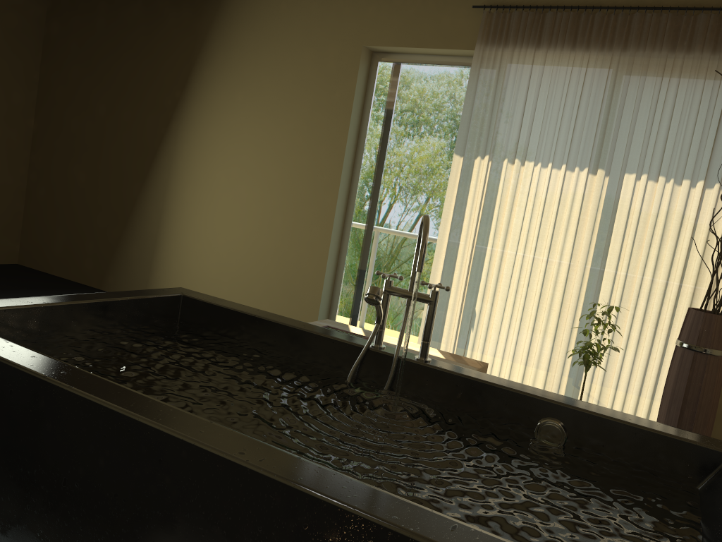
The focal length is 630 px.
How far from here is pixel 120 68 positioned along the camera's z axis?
5648 millimetres

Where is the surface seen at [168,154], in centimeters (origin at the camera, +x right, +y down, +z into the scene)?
(-166, -92, 539)

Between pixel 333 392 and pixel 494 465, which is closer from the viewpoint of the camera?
pixel 494 465

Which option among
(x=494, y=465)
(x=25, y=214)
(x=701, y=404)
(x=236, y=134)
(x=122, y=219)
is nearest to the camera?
(x=494, y=465)

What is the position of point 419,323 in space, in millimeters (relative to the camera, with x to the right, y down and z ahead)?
(426, 449, 4520)

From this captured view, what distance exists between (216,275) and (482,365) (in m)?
2.52

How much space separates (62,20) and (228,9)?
80.1 inches

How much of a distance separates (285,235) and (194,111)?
140cm

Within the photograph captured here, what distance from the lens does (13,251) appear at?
6.28 m

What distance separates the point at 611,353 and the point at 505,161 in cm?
135

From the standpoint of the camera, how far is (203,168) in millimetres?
5219

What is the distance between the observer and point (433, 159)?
446cm

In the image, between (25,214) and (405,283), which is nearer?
(405,283)

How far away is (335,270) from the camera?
4807 millimetres

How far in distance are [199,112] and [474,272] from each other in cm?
271

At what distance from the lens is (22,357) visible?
139 cm

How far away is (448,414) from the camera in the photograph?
72.8 inches

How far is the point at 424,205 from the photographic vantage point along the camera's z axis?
4.50m

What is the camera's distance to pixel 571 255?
3828 millimetres

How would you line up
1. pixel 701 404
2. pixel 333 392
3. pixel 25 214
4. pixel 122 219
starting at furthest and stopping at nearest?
1. pixel 25 214
2. pixel 122 219
3. pixel 701 404
4. pixel 333 392

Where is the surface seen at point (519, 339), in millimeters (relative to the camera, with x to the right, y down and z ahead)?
(1010, 493, 3973)

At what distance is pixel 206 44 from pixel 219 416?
14.3 feet

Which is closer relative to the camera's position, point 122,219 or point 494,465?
point 494,465
